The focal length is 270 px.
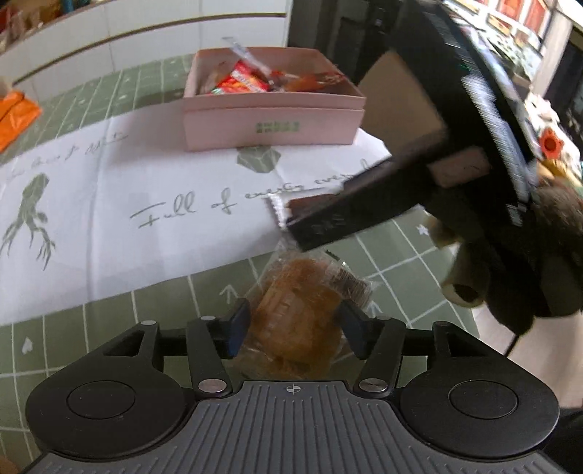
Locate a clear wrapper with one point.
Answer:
(291, 303)

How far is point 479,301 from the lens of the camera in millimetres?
132

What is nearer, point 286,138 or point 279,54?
point 286,138

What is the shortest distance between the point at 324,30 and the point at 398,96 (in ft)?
8.418

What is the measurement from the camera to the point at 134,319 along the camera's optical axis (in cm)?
17.2

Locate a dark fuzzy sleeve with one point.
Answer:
[528,255]

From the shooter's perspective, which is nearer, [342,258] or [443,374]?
[443,374]

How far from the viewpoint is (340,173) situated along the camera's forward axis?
0.286 m

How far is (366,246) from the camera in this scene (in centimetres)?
23.6

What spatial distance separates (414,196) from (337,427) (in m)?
0.096

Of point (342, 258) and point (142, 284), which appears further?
point (342, 258)

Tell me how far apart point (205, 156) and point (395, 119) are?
56.1 centimetres

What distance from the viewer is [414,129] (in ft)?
1.984

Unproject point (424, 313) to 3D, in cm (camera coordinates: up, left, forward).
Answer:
(-6.0, -11.1, 20.3)

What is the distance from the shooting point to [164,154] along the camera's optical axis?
0.275m

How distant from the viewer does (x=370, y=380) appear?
6.2 centimetres

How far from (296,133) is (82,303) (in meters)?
0.274

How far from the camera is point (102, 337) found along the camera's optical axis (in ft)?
0.519

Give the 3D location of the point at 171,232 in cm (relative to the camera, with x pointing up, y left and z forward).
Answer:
(0.8, 10.3, 21.9)
